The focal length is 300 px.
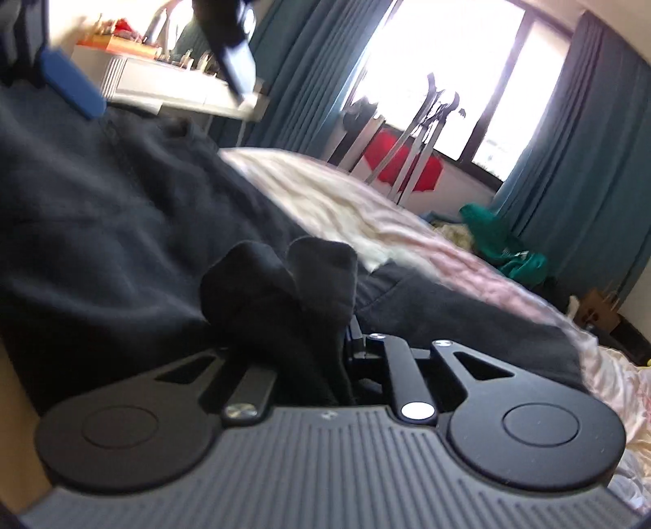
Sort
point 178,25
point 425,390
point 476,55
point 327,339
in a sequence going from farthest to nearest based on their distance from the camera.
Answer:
1. point 476,55
2. point 178,25
3. point 327,339
4. point 425,390

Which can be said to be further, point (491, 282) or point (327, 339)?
point (491, 282)

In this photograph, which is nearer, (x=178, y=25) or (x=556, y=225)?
(x=178, y=25)

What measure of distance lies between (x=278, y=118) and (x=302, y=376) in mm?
1960

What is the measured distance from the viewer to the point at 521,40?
4.545 feet

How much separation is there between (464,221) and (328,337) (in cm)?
161.6

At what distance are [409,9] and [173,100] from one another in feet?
5.698

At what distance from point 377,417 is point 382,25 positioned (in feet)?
7.139

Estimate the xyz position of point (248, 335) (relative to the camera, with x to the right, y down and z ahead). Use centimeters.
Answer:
(-2.4, 2.4, 8.4)

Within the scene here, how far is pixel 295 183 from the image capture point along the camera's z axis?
1.668 ft

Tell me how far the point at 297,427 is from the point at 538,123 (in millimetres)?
1962

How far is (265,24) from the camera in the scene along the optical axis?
1642mm

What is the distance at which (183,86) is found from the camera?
102.4 centimetres

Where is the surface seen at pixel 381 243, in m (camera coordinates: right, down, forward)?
(0.082, -0.018, 0.488)

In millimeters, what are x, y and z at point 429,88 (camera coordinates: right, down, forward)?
(419, -706, 1109)

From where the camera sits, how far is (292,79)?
170.2 cm

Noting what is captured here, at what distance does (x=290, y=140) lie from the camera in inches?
70.75

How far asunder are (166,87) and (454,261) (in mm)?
1187

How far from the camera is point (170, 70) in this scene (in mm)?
908

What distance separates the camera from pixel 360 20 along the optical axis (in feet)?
4.935

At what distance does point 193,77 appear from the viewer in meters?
1.042

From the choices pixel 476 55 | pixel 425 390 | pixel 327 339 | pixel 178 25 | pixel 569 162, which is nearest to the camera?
pixel 425 390

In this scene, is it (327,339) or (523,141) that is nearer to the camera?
(327,339)
